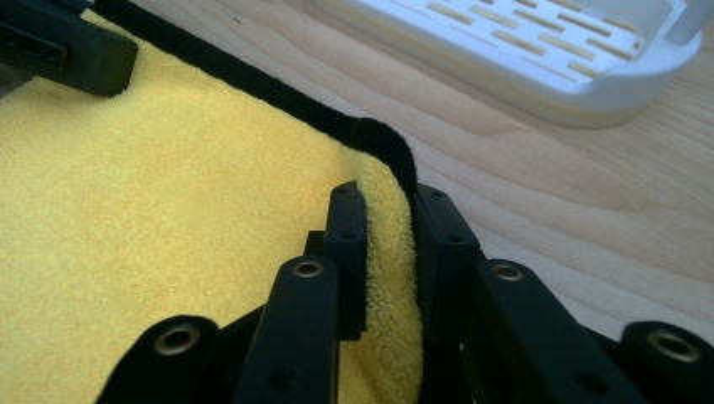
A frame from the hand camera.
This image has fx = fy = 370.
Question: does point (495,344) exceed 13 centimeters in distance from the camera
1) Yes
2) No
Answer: 2)

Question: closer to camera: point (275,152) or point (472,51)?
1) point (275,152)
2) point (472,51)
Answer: 1)

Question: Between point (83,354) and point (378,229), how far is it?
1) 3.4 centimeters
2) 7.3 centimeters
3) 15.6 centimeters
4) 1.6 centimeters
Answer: 2)

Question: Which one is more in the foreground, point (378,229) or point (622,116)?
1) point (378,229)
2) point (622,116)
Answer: 1)

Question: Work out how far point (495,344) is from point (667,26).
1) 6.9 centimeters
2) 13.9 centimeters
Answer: 2)

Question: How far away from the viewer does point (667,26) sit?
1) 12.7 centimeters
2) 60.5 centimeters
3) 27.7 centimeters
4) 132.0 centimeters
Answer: 1)

